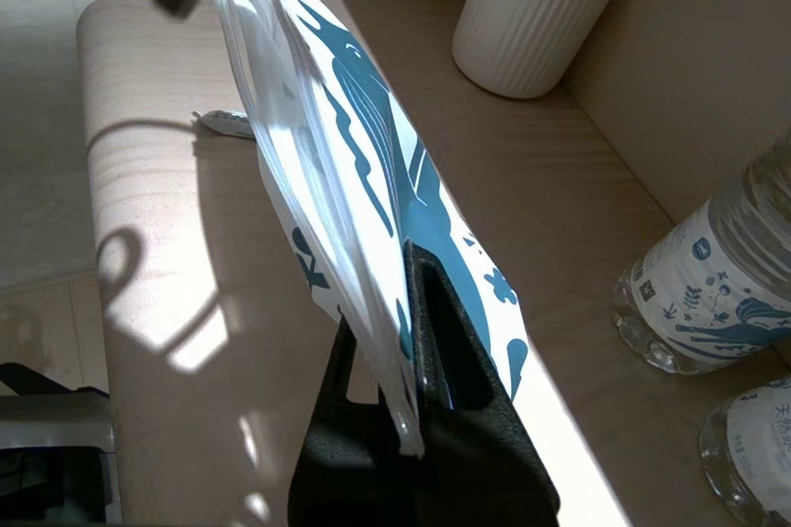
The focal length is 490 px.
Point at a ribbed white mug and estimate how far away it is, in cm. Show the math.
Location: (519, 36)
Opposite edges: (453, 49), (578, 49)
Span in pixels = 578 - 453 = 125 px
Physical span ≈ 8.9 cm
Depth = focal length · physical span / span in pixels = 490 · 8.9 / 125 = 34.9 cm
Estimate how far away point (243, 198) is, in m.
0.281
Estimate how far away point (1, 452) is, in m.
0.631
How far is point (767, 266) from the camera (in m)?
0.196
